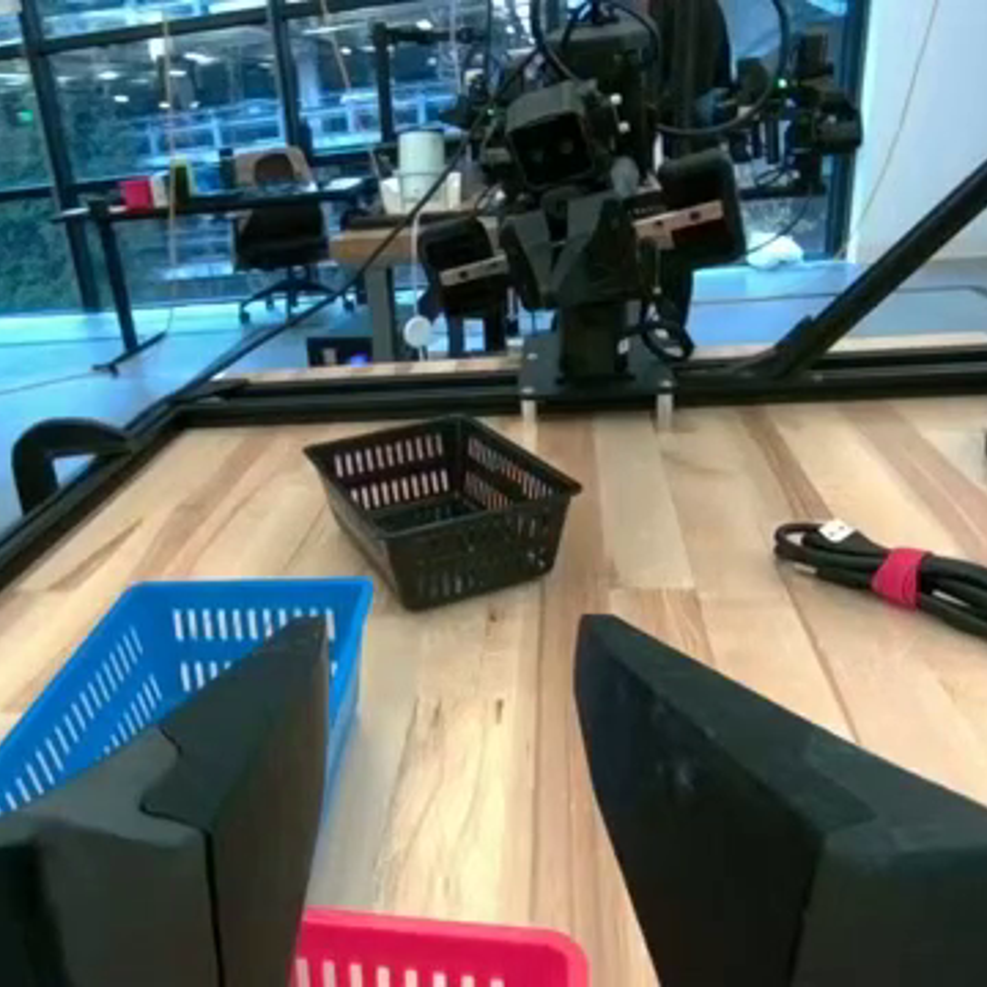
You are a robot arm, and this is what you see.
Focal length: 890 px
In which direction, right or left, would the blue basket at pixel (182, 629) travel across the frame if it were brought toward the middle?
Right
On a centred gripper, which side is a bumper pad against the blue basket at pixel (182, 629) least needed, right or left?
Right
